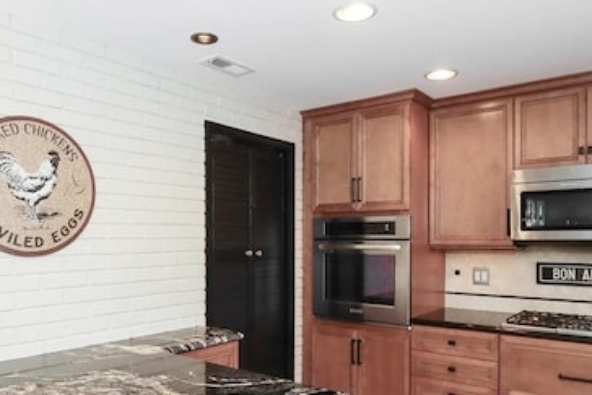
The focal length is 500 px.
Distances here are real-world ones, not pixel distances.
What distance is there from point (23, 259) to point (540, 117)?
3.02 metres

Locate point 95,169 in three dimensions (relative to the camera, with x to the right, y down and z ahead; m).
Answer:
(-1.02, -0.13, 2.54)

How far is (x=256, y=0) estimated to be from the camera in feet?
7.10

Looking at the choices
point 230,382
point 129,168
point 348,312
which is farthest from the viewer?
point 348,312

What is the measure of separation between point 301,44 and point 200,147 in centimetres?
91

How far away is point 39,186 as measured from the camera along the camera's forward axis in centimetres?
228

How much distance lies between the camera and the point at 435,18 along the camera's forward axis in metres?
2.35

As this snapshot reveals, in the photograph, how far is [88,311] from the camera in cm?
244

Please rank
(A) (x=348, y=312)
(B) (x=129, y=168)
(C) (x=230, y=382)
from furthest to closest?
(A) (x=348, y=312), (B) (x=129, y=168), (C) (x=230, y=382)

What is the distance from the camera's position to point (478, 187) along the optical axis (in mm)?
3417

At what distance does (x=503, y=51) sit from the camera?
274 cm

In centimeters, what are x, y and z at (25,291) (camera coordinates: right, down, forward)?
(-123, 43, 221)

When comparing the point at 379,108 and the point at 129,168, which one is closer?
the point at 129,168

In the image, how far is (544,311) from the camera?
3.36 meters

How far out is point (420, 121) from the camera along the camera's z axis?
140 inches

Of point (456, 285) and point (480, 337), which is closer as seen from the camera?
point (480, 337)

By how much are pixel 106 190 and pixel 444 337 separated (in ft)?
7.23

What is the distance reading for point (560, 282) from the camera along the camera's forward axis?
3318 mm

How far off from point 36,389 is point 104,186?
1138 millimetres

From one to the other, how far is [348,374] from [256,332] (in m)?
0.73

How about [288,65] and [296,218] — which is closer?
[288,65]

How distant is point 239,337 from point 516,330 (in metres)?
1.60

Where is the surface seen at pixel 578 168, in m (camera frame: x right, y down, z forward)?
(1.65, -0.16, 3.04)
